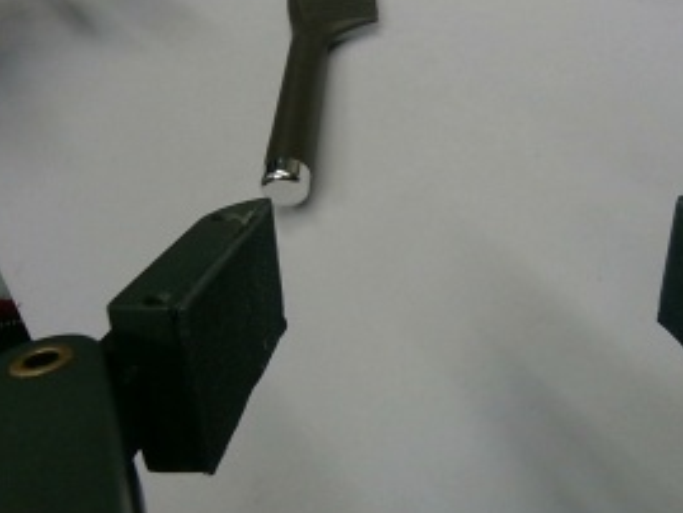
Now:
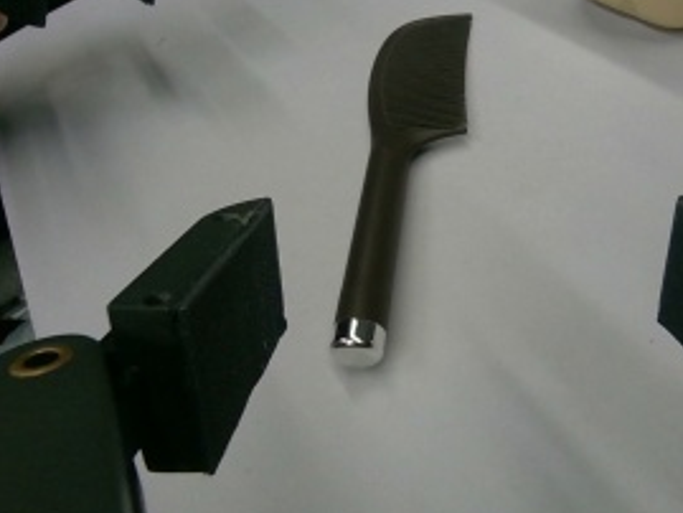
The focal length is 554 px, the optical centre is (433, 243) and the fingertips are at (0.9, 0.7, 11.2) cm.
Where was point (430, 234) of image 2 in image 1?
[348, 104]
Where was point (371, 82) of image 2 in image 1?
out of view
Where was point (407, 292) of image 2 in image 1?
[329, 146]
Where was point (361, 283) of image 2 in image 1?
[286, 130]
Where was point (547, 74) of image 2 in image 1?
out of view
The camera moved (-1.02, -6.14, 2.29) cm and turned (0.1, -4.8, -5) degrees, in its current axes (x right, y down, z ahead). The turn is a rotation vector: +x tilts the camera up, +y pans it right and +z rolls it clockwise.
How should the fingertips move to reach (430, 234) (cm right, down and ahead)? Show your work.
Match in image 1: (348, 104)
Lens distortion: small
Without the rotation = (348, 104) rotated by (-0.1, 4.8, 5) degrees = (407, 101)
Shift in y = 101 - 234 = -133 px
Pixels from centre = 101 - 243 = -142 px
Depth = (focal length * move down - pixels from centre * move ahead) / shift = (554 * (-6.14) - (-142) * 2.29) / (-133) = (-3401.56 - (-325.18)) / (-133) = -3076.38 / (-133) = 23.1 cm
Right of the camera = (x - centre x) * depth / focal length = (430 - 433) * 23.1 / 554 = -0.1 cm
Down from the camera = (y - centre y) * depth / focal length = (234 - 243) * 23.1 / 554 = -0.4 cm
From the fingertips = (right, down, depth) - fingertips = (-0.1, -0.4, 23.1) - (0.9, 0.7, 11.2) = (-1.0, -1.1, 11.9) cm
Would the fingertips close on that exact spot? no
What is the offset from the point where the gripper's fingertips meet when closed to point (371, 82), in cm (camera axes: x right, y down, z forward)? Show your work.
Match in image 1: out of view, so can't triangulate
Depth by eye: about 29.3 cm
Right of the camera = (x - centre x) * depth / focal length = (371 - 433) * 29.3 / 554 = -3.3 cm
Down from the camera = (y - centre y) * depth / focal length = (82 - 243) * 29.3 / 554 = -8.5 cm
From the fingertips = (right, down, depth) - fingertips = (-3.3, -8.5, 29.3) - (0.9, 0.7, 11.2) = (-4.2, -9.2, 18.1) cm
Would the fingertips close on that exact spot? no
